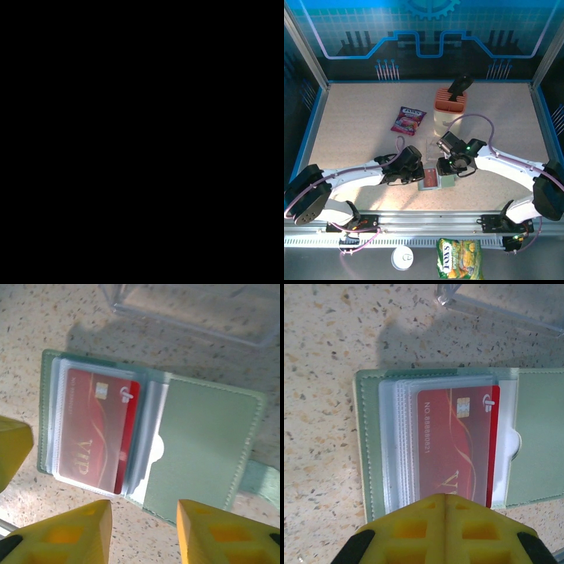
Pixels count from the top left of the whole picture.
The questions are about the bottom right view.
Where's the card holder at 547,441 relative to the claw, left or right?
Right, I think.
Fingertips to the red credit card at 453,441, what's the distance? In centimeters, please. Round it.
I estimate 4cm.
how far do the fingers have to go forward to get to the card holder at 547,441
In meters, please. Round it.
0.08m or so.
